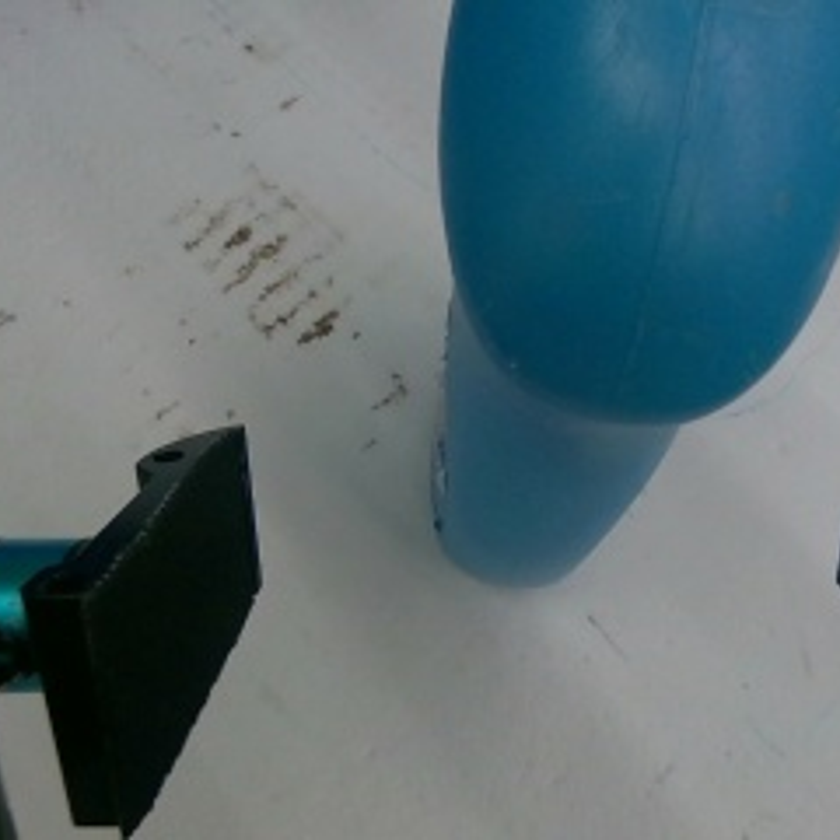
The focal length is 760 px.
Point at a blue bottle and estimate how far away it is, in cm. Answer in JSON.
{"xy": [656, 127], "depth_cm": 7.7}
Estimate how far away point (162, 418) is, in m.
0.234
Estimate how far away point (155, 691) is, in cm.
7.5
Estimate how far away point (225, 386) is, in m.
0.239
